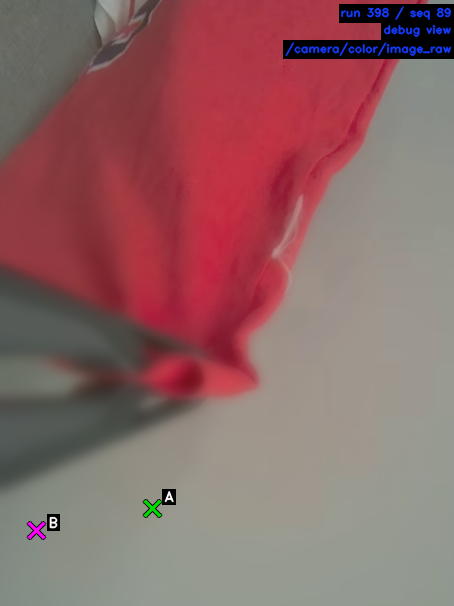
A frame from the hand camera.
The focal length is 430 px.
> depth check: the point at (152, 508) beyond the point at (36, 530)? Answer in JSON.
{"result": false}
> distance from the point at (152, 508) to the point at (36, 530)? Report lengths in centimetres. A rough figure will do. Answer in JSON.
{"result_cm": 13}
